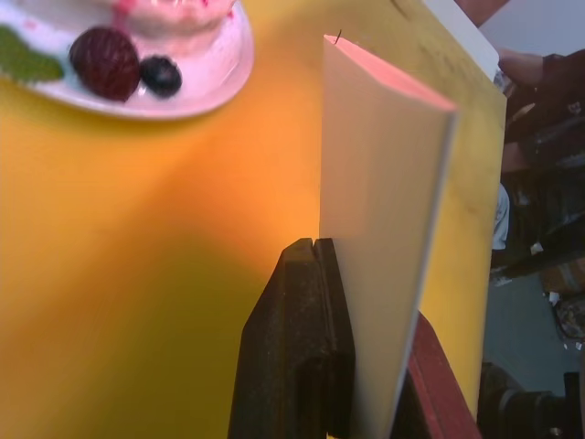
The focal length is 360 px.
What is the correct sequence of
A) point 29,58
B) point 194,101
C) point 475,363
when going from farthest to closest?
1. point 475,363
2. point 194,101
3. point 29,58

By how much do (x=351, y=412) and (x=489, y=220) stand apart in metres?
0.230

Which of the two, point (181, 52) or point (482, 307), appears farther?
point (482, 307)

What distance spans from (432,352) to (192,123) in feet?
0.401

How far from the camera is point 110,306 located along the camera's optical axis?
10.0 centimetres

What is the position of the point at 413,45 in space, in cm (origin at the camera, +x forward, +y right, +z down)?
(31.9, 10.8, -15.0)

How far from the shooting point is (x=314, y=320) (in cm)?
6.1

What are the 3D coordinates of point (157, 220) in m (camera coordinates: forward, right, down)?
(0.118, -0.044, 0.002)

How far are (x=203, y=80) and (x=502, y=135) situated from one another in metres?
0.318

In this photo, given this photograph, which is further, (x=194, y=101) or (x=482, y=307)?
(x=482, y=307)

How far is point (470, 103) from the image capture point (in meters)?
0.333

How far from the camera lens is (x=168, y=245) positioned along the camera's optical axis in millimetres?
115

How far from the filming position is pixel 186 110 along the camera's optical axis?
125 millimetres

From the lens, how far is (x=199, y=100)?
0.131 metres

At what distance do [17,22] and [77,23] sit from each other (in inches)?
0.59

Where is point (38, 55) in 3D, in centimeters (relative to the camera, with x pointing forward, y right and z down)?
(10.4, -7.3, -4.6)

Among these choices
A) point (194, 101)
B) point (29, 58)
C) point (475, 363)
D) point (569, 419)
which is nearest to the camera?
point (29, 58)

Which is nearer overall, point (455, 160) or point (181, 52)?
point (181, 52)

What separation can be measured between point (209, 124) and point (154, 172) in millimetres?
35

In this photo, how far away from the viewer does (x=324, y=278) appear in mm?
68

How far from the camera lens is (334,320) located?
6.1cm

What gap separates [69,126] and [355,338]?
0.363ft

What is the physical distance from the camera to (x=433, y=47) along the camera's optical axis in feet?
1.129
